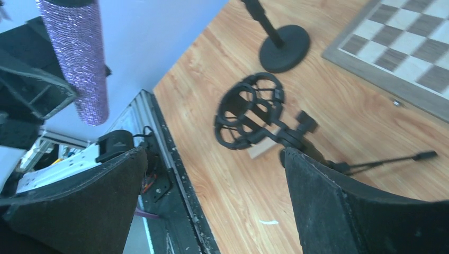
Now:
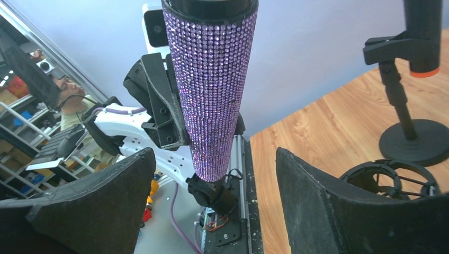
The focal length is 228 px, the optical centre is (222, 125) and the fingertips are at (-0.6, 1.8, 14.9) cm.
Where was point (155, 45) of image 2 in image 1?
out of view
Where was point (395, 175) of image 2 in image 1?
[252, 89]
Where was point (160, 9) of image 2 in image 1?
out of view
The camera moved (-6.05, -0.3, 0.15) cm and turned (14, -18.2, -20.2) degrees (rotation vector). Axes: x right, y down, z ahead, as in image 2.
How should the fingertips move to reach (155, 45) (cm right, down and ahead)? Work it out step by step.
In image 1: out of view, so can't triangulate
Depth ~ 25.8 cm
Right of the camera = (x - centre x) * depth / focal length = (155 - 222) * 25.8 / 228 = -7.6 cm
Down from the camera = (y - centre y) * depth / focal length = (45 - 125) * 25.8 / 228 = -9.1 cm
From the fingertips = (right, down, depth) - fingertips = (-7.6, -9.1, 25.8) - (-0.6, 1.8, 14.9) = (-7.0, -10.9, 10.9) cm
Would the fingertips close on that exact spot? no
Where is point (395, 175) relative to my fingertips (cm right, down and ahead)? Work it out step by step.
In image 1: (252, 89)
Lens distortion: small
With the camera's turn undone = (252, 89) rotated by (-14, 18.2, 20.2) degrees = (332, 171)
Parallax in x = 332 - 395 = -63 px
Pixels from centre = 332 - 222 = 110 px
Depth = (focal length * move right - pixels from centre * move ahead) / parallax = (228 * (-6.05) - 110 * 0.15) / (-63) = (-1379.4 - 16.5) / (-63) = -1395.9 / (-63) = 22.2 cm
Right of the camera ~ 17.1 cm
Down from the camera ~ 4.9 cm
From the fingertips = (right, down, depth) - fingertips = (17.1, 4.9, 22.2) - (-0.6, 1.8, 14.9) = (17.7, 3.1, 7.3) cm
Would the fingertips close on that exact spot? no
